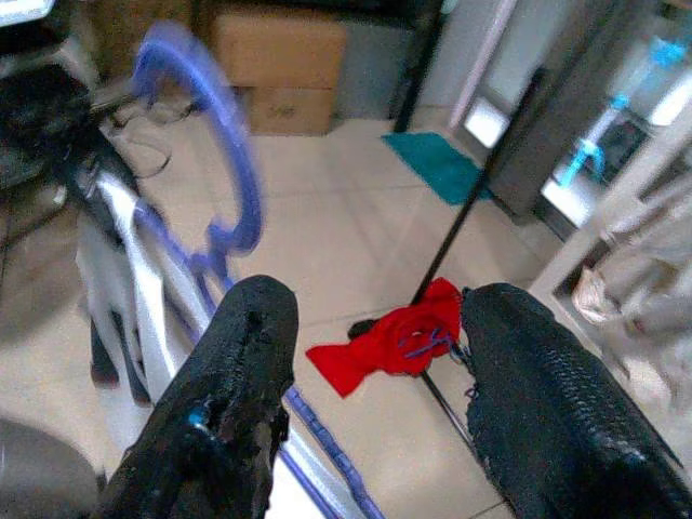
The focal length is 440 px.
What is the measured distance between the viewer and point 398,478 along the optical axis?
868 mm

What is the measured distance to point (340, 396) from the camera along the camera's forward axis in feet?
3.159

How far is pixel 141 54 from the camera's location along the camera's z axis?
6.84 inches

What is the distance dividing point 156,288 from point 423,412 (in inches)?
33.86

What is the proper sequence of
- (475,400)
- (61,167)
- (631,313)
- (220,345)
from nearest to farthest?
(220,345)
(475,400)
(61,167)
(631,313)

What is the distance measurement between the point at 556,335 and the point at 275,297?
53 mm

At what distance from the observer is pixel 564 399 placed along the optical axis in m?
0.063

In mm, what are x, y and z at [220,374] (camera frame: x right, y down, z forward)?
(-19, 18, 65)

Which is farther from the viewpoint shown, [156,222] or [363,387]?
[363,387]

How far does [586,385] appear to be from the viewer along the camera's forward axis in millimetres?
63

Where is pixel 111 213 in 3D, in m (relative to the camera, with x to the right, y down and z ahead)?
(-0.122, -0.023, 0.228)

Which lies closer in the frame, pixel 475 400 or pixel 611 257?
pixel 475 400

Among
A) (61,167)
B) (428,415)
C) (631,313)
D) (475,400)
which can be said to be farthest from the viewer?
(428,415)

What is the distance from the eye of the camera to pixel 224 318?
0.256 ft

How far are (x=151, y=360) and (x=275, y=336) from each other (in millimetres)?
187

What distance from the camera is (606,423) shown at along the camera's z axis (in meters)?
0.059

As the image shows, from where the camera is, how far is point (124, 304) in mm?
253

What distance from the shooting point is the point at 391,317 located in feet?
3.484

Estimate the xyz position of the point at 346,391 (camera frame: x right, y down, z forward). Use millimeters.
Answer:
(9, 303, 966)

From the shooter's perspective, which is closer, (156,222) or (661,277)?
(156,222)

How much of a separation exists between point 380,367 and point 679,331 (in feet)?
1.924

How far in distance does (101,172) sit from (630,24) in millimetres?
1375

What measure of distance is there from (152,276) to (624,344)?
2.219 ft
